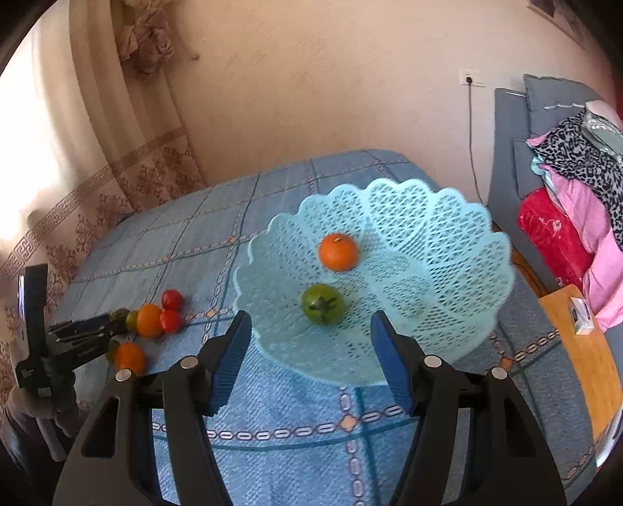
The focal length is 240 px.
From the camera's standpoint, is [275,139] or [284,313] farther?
[275,139]

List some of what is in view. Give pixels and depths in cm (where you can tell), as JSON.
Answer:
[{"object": "light blue lattice basket", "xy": [448, 249], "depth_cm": 19.2}, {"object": "curtain", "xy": [117, 117]}, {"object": "green tomato", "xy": [322, 304], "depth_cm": 17.3}, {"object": "wooden side table", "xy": [588, 358]}]

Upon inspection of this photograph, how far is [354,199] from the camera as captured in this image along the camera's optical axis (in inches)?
10.12

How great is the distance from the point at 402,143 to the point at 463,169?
0.44m

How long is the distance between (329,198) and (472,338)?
0.20m

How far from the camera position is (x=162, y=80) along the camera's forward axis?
747 mm

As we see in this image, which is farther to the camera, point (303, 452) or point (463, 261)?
point (463, 261)

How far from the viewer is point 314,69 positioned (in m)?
0.84

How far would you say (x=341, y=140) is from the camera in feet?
3.50

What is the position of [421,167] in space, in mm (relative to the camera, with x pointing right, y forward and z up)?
(614, 1143, 481)

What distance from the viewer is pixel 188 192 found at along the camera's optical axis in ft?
3.74

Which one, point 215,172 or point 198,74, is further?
point 215,172

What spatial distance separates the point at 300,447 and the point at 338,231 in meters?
0.21

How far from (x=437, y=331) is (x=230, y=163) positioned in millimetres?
1222

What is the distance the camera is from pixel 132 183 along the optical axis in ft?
2.18

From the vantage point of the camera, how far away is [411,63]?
0.79 metres

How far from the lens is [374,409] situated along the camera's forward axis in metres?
0.13

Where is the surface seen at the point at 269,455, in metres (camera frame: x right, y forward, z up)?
(-0.027, 0.121, -0.139)
